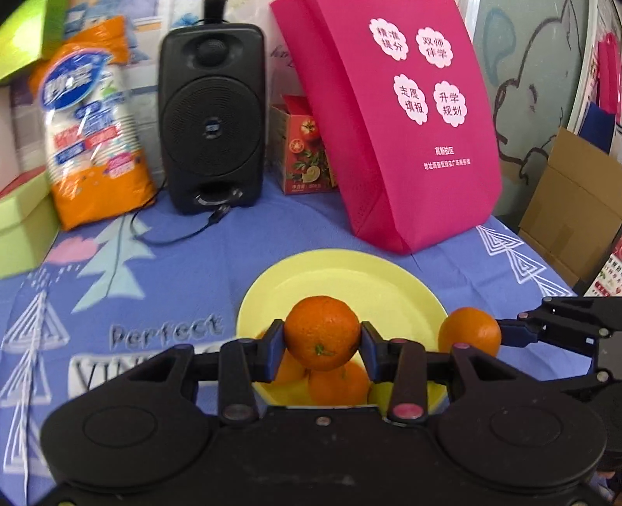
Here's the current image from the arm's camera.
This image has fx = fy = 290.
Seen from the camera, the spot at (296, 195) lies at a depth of 42.0 centimetres.
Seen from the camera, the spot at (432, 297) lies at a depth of 27.8 centimetres.
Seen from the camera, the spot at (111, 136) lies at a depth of 28.2 centimetres.
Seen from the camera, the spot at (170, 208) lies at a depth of 36.6 centimetres.
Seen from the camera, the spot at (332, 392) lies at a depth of 18.3 centimetres.
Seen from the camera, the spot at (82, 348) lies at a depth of 18.7 centimetres.
